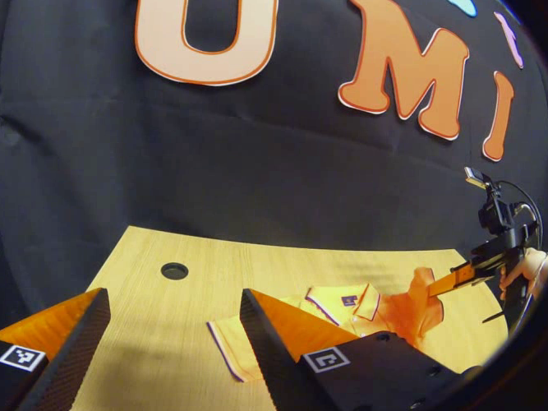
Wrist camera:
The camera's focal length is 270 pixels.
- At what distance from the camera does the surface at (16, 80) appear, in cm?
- 26.4cm.
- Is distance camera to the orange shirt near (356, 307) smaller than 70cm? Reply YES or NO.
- YES.
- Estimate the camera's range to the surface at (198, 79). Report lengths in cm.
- 42.0cm.
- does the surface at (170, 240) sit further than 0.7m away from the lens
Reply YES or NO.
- NO.
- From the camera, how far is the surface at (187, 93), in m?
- 0.433m.
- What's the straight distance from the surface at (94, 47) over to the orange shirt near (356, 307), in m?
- 0.809m.
